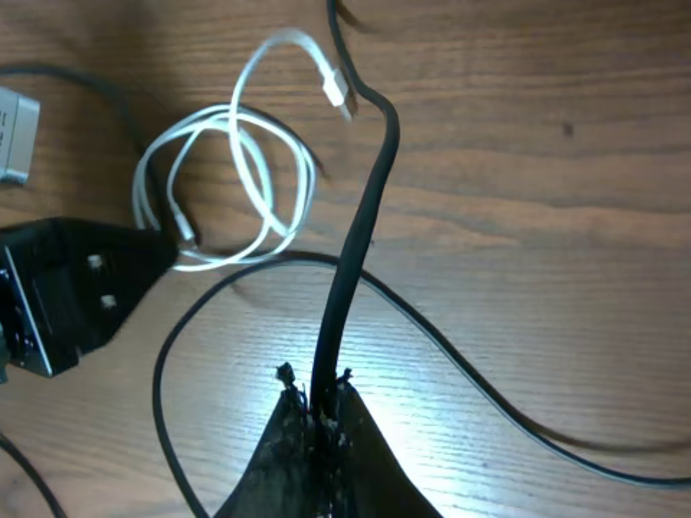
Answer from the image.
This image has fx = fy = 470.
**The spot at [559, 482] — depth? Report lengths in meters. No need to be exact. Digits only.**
0.27

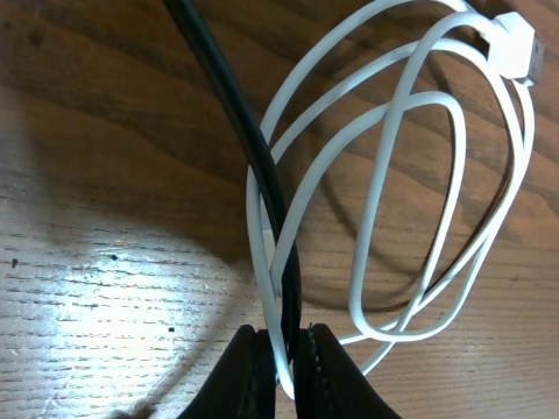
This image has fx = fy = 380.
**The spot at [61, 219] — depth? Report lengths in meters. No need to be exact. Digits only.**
0.09

